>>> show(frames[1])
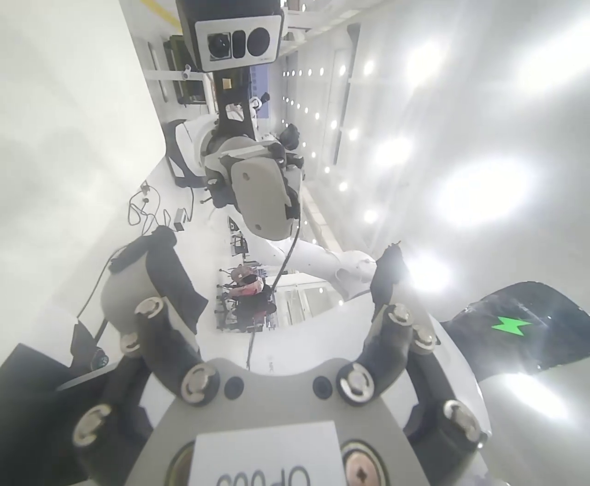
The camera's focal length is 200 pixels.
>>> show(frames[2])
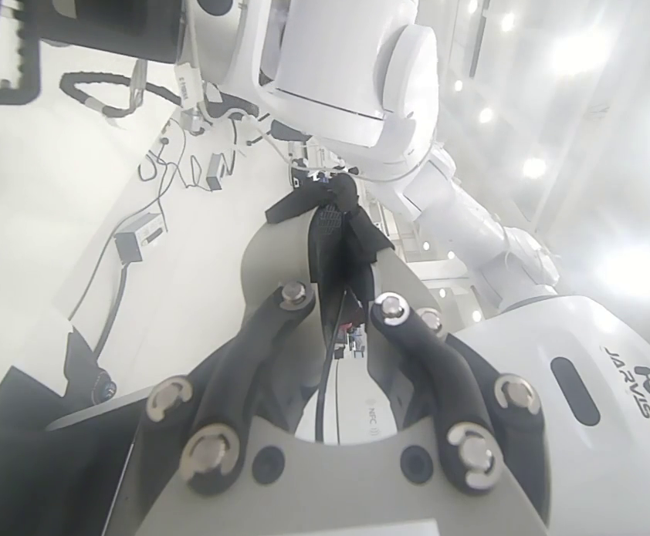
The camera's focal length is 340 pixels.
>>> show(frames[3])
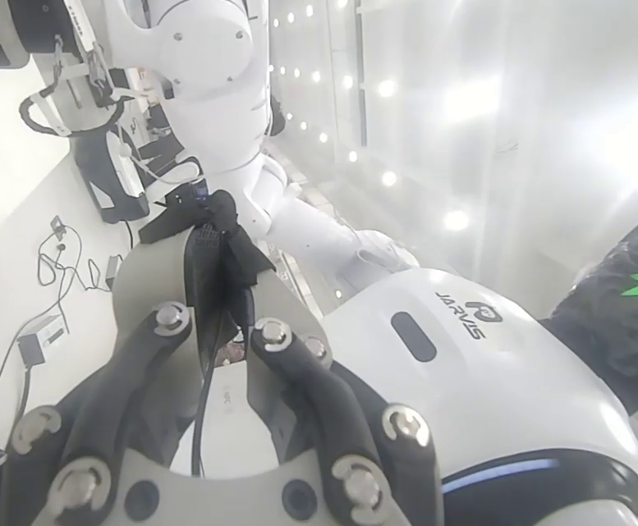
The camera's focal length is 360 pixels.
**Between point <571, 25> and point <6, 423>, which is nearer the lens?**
Point <6, 423>

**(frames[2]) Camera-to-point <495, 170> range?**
497 cm

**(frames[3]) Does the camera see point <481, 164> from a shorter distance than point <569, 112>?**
No

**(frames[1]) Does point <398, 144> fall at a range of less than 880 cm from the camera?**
Yes

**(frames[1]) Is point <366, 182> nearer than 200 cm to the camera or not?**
No

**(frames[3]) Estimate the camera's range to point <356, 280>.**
64 cm

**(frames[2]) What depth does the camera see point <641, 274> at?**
314 cm

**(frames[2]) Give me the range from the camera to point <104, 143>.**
36 cm

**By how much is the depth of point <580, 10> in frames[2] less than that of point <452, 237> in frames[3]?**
184 cm

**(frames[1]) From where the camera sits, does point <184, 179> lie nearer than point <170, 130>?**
No

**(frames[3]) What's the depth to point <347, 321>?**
50 cm

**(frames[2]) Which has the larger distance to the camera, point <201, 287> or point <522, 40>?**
Point <522, 40>

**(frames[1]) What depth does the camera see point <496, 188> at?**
276 cm

